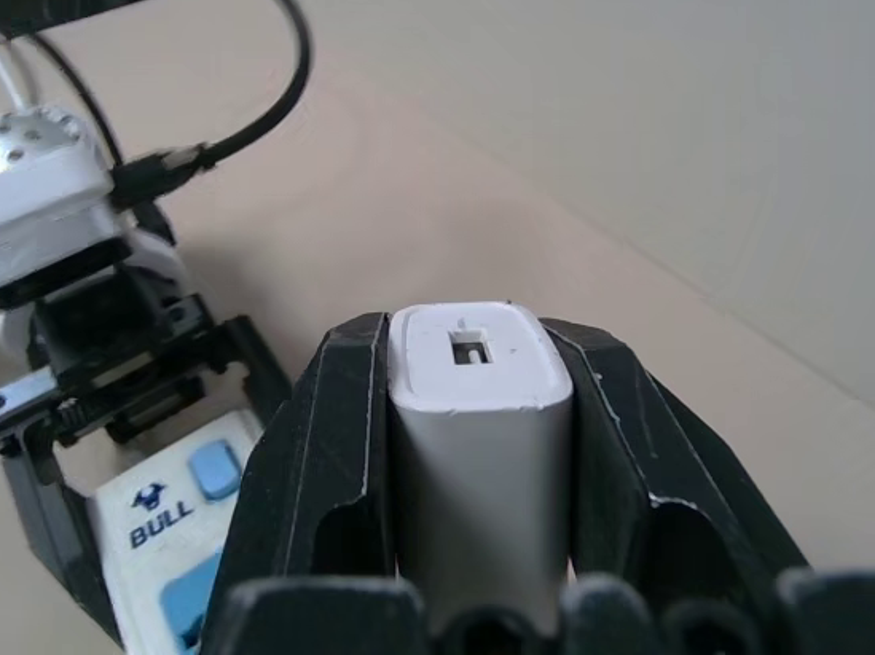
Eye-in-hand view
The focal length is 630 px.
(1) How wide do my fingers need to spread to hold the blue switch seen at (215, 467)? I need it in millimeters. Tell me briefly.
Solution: I'd estimate 14 mm.
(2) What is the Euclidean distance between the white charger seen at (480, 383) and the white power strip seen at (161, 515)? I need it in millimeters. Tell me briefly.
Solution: Somewhere around 159 mm.
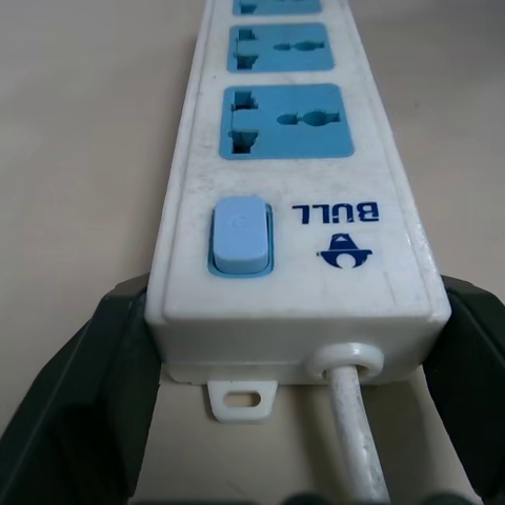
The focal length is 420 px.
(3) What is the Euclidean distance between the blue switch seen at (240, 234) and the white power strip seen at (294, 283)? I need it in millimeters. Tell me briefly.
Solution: Somewhere around 14 mm.
